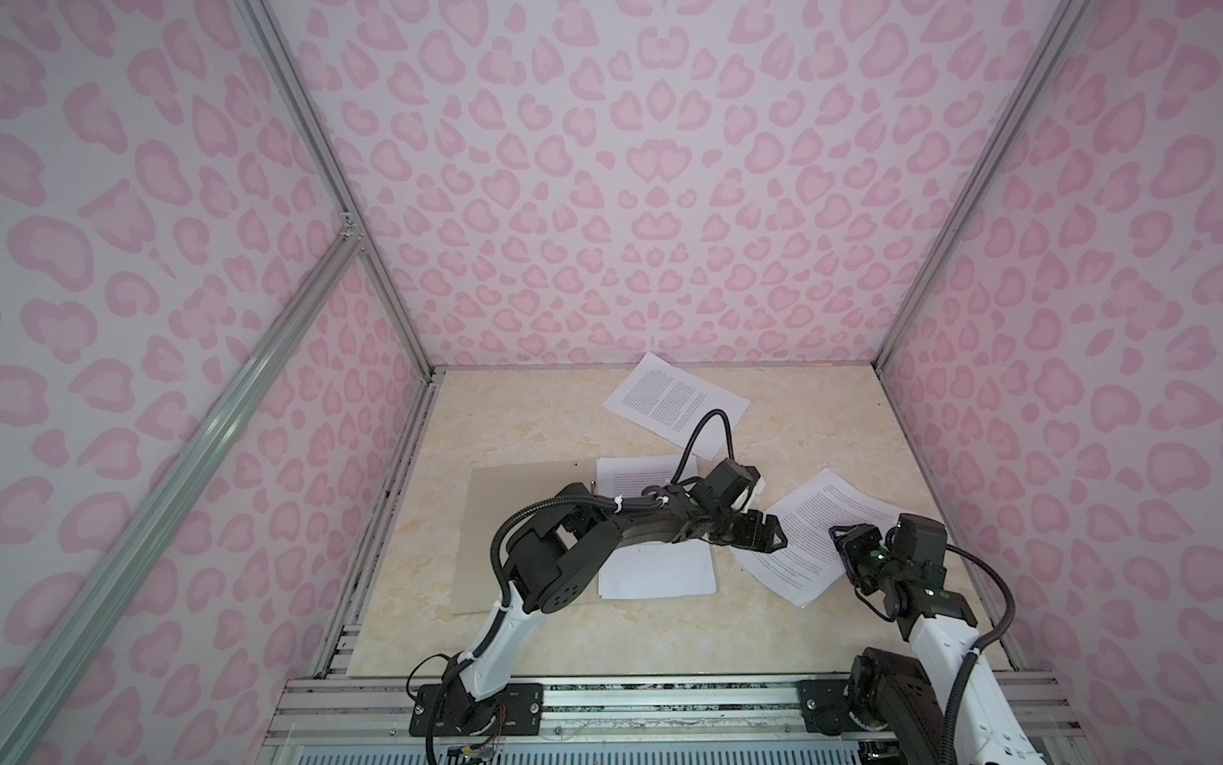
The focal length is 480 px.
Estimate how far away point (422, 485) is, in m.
1.03
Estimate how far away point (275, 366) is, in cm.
71.7
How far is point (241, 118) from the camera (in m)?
0.69
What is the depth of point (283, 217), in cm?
78.7
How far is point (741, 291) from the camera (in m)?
1.10
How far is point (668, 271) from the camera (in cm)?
106.3
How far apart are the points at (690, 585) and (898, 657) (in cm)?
33.2
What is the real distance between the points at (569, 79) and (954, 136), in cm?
68.4
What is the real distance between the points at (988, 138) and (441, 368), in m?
1.26
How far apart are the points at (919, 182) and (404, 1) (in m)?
0.93
